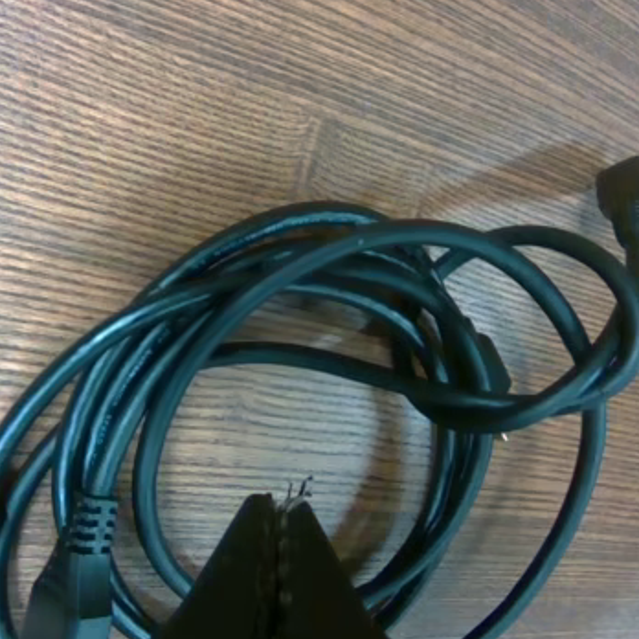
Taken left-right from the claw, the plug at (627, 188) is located 0.10 m to the right.
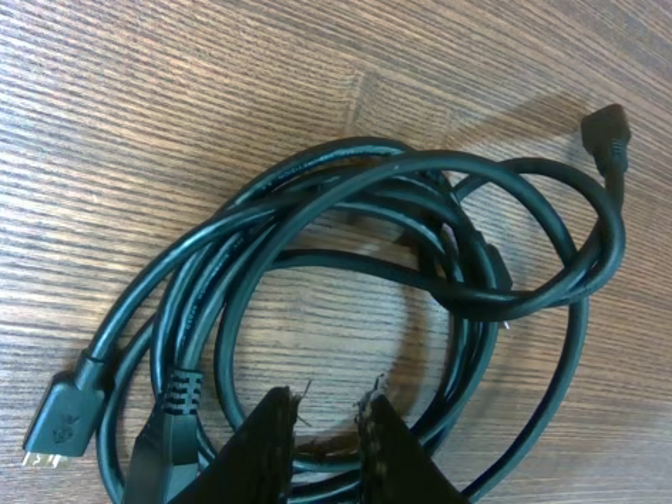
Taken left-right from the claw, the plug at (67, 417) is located 0.07 m to the left.
